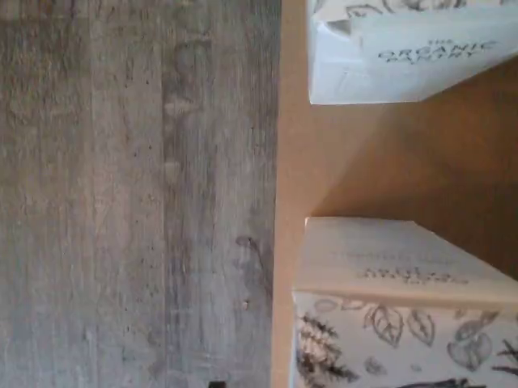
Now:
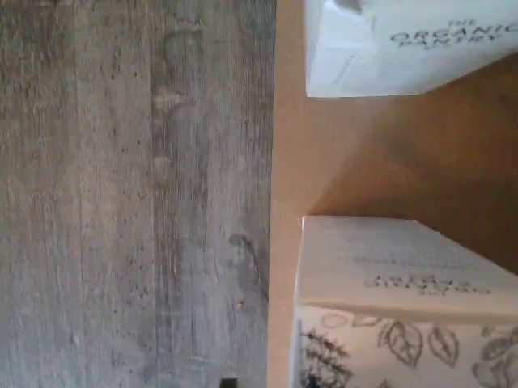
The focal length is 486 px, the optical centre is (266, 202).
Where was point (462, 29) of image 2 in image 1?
[441, 47]
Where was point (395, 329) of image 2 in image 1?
[379, 312]
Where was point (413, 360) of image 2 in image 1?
[394, 339]
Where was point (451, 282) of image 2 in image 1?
[433, 274]
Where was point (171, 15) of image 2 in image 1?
[181, 27]
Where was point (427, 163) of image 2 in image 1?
[425, 168]
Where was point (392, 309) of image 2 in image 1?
[376, 295]
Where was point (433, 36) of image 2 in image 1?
[416, 53]
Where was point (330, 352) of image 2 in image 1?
[322, 332]
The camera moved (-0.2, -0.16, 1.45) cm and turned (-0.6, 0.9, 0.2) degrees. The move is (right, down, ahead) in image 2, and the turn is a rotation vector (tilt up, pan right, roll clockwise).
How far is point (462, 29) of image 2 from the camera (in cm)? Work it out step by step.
Match in image 1: (441, 47)
Lens distortion: small
Without the rotation = (441, 47) rotated by (0.6, -0.9, -0.2) degrees = (432, 42)
Disparity in x = 432 - 462 = -30 px
Pixels from centre = 432 - 266 = 166 px
Depth = (focal length × move right - pixels from centre × move ahead) / disparity = (486 × (-0.2) - 166 × 1.45) / (-30) = (-97.2 - 240.7) / (-30) = -337.9 / (-30) = 11.3 cm
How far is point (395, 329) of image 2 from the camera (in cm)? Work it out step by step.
Match in image 1: (379, 312)
Lens distortion: small
Without the rotation = (379, 312) rotated by (0.6, -0.9, -0.2) degrees = (371, 306)
Disparity in x = 371 - 395 = -24 px
Pixels from centre = 371 - 266 = 105 px
Depth = (focal length × move right - pixels from centre × move ahead) / disparity = (486 × (-0.2) - 105 × 1.45) / (-24) = (-97.2 - 152.25) / (-24) = -249.45 / (-24) = 10.4 cm
